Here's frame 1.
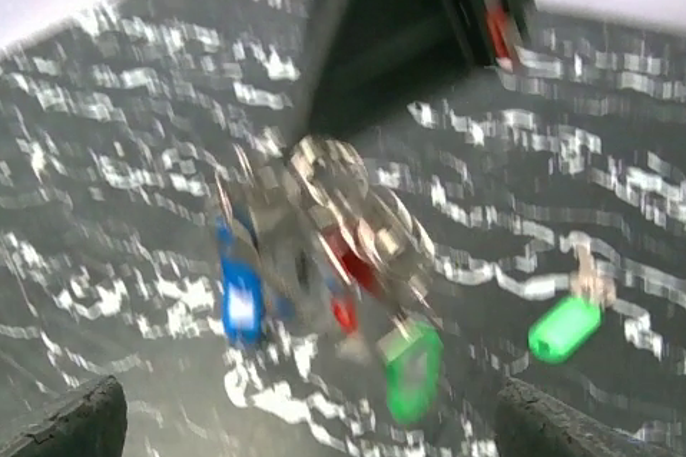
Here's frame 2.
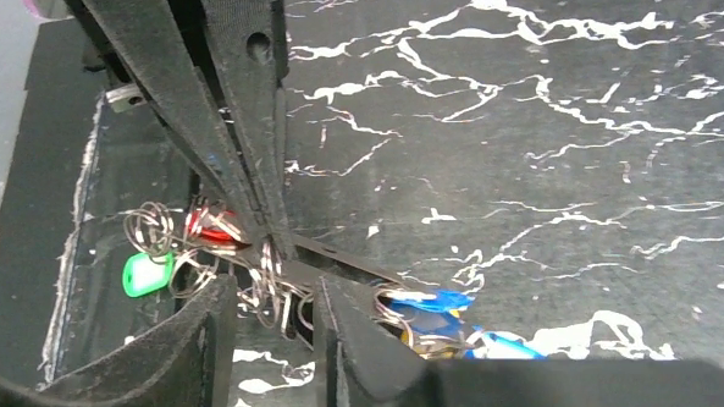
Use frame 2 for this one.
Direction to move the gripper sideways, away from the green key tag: right.
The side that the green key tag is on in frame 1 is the right.
